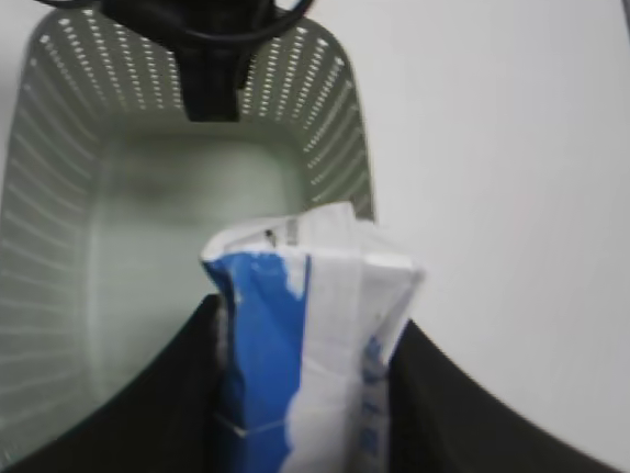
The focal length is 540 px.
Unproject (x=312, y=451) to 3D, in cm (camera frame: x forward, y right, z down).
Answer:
(9.1, 0.0, 3.6)

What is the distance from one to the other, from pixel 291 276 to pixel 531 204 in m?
0.423

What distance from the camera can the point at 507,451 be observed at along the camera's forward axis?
6.6cm

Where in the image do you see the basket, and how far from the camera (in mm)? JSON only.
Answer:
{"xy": [51, 314], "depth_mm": 324}

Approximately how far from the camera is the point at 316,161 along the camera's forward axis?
1.307ft

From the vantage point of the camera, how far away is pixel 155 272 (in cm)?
36.5

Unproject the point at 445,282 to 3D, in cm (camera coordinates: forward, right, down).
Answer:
(42.1, 10.1, 3.6)

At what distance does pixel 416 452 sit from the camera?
77mm

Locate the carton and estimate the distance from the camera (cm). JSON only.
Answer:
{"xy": [303, 368], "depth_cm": 8.9}

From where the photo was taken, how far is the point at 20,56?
1.216 ft

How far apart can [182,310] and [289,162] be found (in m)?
0.134

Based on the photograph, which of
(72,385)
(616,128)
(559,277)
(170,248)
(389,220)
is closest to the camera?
(72,385)

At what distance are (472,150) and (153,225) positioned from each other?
10.54 inches

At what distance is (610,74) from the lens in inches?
20.52

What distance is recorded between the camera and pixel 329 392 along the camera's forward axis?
0.298ft

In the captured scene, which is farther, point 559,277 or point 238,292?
point 559,277

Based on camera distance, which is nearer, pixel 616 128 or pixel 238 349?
pixel 238 349

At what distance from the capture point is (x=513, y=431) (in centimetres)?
7.1

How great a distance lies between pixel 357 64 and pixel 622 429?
0.365 meters
